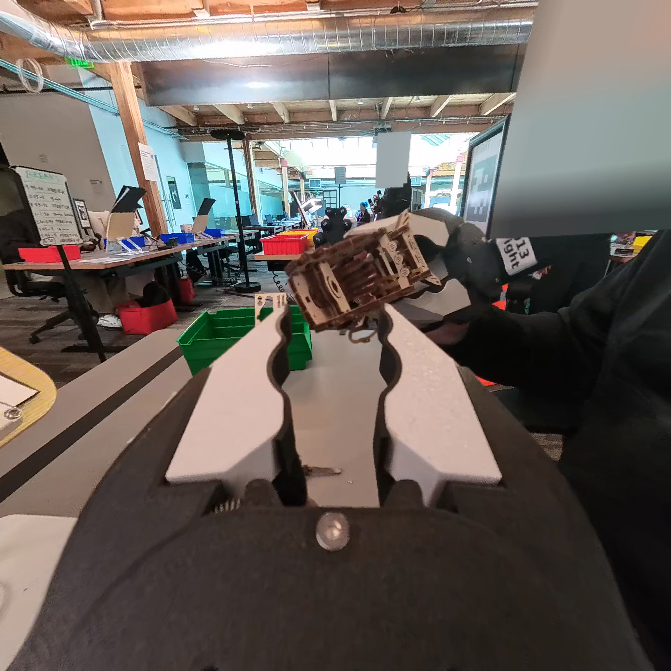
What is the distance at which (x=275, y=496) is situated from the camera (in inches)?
2.28

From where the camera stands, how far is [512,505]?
0.185ft

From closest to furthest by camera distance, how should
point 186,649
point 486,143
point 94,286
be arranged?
point 186,649, point 486,143, point 94,286

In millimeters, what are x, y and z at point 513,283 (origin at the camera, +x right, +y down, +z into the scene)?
(1034, -301, 1635)

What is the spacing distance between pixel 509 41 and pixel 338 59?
1860 millimetres

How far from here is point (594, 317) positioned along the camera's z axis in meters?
0.34

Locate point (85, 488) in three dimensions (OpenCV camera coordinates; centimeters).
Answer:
(-35.5, 21.7, 39.9)

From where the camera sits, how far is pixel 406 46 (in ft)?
9.79

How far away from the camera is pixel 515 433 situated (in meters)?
0.07

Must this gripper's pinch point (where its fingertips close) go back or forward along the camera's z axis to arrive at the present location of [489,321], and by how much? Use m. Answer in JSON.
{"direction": "forward", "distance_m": 0.186}

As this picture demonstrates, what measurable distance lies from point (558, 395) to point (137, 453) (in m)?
0.48

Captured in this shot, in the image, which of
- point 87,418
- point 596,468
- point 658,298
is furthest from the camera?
point 87,418

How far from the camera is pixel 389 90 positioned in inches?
139.07

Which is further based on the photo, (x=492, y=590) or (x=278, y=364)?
(x=278, y=364)

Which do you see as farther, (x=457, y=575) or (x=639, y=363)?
(x=639, y=363)

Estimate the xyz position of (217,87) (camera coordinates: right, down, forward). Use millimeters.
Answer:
(-1526, -3199, 3632)

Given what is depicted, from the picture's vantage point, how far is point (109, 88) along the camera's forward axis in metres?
4.72

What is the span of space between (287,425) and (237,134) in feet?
13.53

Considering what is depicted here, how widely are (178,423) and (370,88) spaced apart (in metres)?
4.68

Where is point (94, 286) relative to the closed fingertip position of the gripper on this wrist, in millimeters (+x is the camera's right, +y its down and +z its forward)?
(-2113, -418, 2316)

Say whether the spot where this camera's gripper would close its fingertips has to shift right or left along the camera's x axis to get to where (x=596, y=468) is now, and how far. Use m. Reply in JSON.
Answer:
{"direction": "right", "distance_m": 0.264}

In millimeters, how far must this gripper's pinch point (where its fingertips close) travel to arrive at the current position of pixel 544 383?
365

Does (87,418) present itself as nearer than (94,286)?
Yes

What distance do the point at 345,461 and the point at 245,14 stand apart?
4.89m

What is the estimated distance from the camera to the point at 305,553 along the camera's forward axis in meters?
0.05

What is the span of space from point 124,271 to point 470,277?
2.67 meters

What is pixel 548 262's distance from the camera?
0.22 metres
